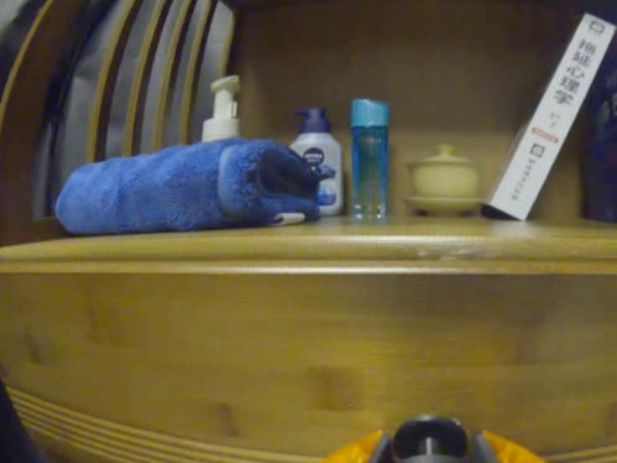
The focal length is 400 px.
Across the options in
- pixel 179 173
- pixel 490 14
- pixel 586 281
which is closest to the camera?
pixel 586 281

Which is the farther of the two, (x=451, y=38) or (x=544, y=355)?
(x=451, y=38)

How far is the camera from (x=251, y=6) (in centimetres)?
51.5

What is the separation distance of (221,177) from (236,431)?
149 mm

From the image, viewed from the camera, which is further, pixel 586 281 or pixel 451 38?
pixel 451 38

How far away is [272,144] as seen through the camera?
256mm

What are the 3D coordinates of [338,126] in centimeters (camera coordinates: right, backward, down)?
(3.0, -50.1, -15.2)

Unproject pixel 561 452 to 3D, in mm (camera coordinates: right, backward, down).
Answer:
(98, -118, 104)

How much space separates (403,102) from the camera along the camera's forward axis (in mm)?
479

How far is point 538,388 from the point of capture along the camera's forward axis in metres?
0.124

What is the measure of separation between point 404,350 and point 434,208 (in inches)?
10.36

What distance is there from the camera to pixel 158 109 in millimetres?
389

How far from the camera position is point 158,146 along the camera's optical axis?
39.8 centimetres

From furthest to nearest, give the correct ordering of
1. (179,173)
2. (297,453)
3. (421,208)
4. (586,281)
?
(421,208), (179,173), (297,453), (586,281)

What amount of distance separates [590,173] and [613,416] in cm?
34.7

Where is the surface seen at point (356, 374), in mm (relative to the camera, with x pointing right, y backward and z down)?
(16, -143, 61)

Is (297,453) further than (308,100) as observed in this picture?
No

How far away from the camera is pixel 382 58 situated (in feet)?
1.587

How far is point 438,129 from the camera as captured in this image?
46.9 cm

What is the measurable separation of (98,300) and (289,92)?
0.424 m

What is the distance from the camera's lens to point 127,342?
172 millimetres

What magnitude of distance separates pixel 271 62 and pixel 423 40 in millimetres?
204

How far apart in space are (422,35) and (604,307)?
487 mm
